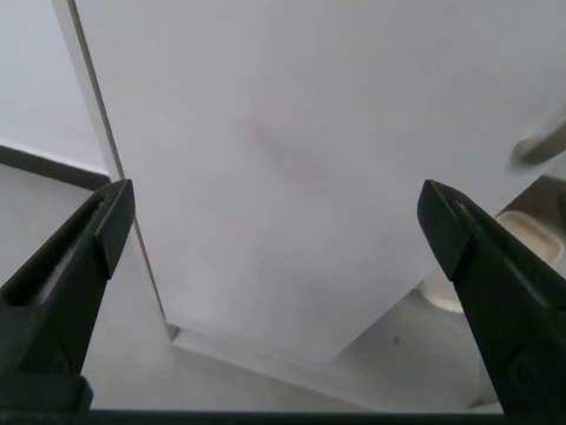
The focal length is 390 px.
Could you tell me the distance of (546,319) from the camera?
8.1cm

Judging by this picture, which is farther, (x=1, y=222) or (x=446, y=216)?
(x=1, y=222)

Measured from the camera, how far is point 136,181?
1.088 ft

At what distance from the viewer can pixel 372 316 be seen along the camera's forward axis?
1.479ft

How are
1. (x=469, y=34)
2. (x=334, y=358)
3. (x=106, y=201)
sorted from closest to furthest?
(x=106, y=201) → (x=469, y=34) → (x=334, y=358)

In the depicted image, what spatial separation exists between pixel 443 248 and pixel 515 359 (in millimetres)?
39

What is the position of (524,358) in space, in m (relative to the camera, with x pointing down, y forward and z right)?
(0.031, 0.085, 0.050)

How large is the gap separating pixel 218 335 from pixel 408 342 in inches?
12.98

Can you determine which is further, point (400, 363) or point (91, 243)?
point (400, 363)

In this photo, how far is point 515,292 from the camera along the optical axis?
0.09 metres

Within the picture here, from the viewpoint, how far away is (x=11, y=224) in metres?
0.82

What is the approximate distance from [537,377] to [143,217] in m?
0.36

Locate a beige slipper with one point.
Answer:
(530,240)

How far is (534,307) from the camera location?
0.274ft

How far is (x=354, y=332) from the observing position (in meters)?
0.50

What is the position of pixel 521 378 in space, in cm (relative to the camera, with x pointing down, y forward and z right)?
(3.5, 8.6, 5.0)

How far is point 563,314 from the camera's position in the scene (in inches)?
3.20

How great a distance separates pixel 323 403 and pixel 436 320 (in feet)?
0.88
